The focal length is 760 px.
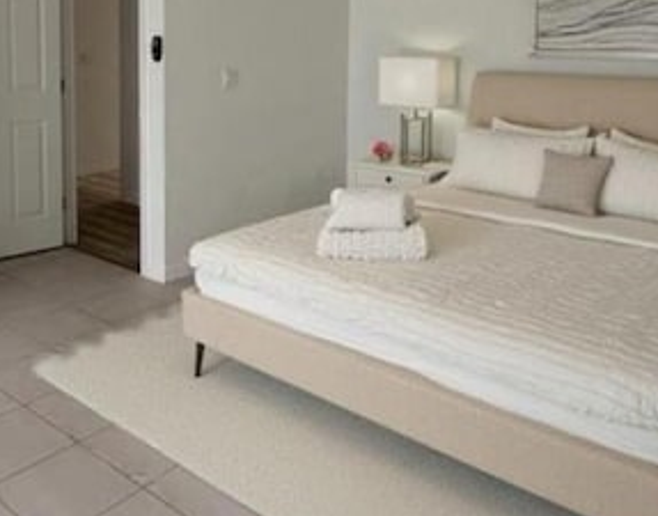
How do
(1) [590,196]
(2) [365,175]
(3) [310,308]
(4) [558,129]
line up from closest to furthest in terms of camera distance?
(3) [310,308]
(1) [590,196]
(4) [558,129]
(2) [365,175]

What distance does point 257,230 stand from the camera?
3311 millimetres

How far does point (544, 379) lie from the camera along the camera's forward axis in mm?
2183

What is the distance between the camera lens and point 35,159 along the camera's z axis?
505cm

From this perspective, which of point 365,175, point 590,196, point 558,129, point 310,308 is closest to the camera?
point 310,308

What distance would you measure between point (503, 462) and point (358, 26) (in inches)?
149

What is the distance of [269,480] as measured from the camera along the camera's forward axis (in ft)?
8.67

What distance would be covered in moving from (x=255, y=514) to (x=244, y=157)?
2.81m

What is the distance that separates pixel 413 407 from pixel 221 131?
2.67 m

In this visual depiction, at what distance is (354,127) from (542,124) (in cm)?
165

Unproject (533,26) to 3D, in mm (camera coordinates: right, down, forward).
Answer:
(1220, -1387, 4391)

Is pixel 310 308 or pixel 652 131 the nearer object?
pixel 310 308

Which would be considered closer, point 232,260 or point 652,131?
point 232,260

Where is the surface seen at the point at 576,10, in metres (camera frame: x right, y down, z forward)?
(1.41, -1.42, 4.18)

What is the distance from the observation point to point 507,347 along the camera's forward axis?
7.37 ft

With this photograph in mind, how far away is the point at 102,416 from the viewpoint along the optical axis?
3050 mm

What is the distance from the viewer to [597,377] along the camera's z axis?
81.4 inches

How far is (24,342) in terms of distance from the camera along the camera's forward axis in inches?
147

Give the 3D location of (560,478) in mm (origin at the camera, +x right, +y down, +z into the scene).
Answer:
(640, 595, 2180)

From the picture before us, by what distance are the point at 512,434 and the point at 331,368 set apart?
2.33 ft

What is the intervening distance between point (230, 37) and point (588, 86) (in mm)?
2130

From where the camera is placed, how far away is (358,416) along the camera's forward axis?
9.54ft

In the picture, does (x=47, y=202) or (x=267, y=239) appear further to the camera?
(x=47, y=202)
